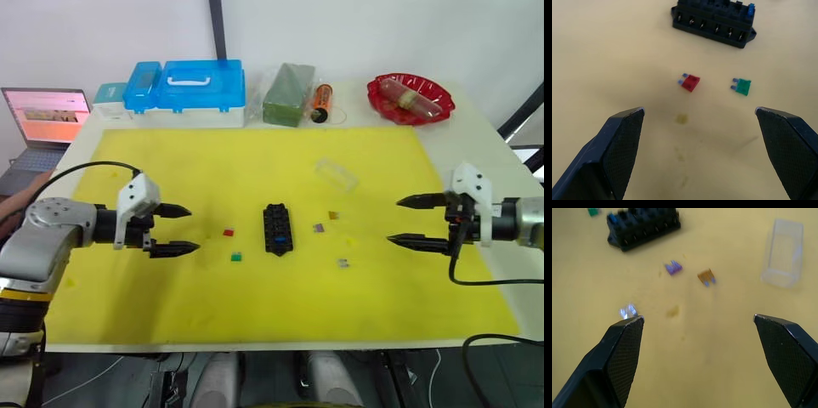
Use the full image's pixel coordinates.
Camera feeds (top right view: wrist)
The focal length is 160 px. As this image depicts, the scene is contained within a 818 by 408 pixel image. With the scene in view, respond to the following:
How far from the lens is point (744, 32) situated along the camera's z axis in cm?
19.4

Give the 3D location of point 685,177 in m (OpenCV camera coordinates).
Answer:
(0.000, 0.057, 0.115)

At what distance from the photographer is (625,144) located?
72 millimetres

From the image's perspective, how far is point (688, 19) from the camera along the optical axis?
205 mm

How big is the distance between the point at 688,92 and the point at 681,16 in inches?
4.17

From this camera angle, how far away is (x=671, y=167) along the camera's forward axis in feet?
0.384

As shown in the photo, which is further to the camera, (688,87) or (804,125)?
(688,87)

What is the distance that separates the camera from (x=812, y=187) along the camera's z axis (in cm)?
5.9

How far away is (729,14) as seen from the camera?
190mm

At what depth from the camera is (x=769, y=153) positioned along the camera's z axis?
8.8cm

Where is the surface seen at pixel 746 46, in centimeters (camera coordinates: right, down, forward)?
(8.0, -6.5, 21.0)

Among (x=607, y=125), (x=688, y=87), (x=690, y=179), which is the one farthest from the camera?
(x=688, y=87)

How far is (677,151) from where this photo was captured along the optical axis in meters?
0.125

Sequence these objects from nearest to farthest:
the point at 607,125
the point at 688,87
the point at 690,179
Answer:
1. the point at 607,125
2. the point at 690,179
3. the point at 688,87

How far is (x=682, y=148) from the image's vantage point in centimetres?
12.6

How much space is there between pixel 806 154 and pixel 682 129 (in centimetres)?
9.0

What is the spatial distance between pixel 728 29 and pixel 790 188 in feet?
0.585

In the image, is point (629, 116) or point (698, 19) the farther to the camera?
point (698, 19)

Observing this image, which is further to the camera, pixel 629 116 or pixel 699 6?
pixel 699 6

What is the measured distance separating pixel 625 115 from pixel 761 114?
0.077 meters

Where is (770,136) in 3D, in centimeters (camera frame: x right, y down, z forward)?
(4.7, 2.1, 8.7)
